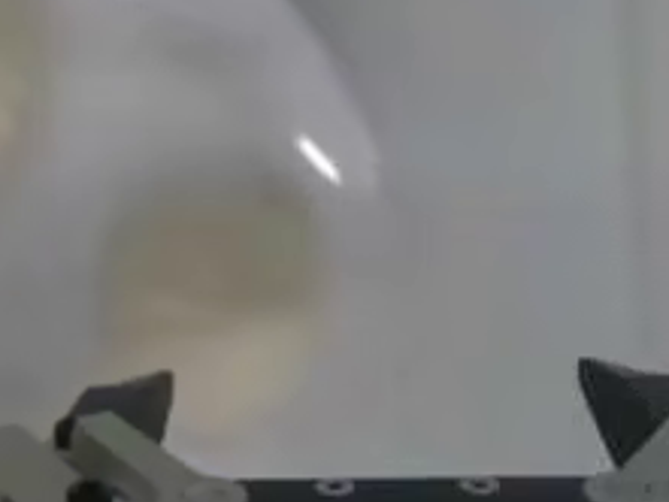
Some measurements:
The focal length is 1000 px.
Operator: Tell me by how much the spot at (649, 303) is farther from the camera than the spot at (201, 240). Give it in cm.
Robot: 15.1 centimeters
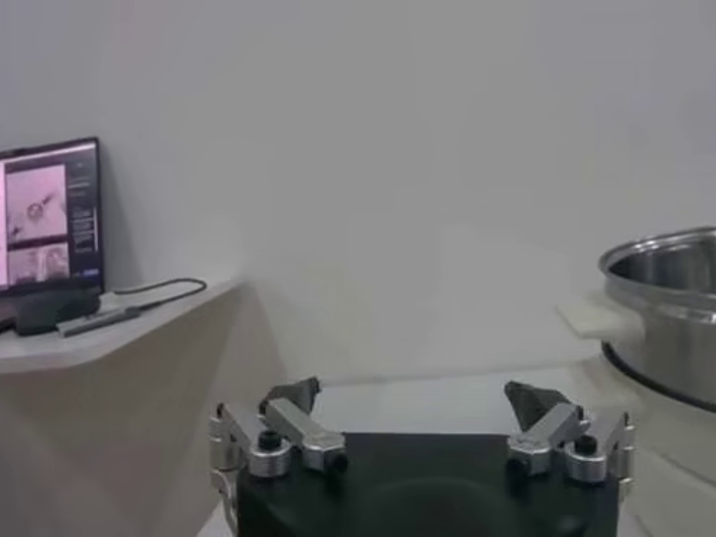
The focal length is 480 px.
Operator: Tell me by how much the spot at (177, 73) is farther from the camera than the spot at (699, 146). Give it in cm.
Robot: 17.5 centimeters
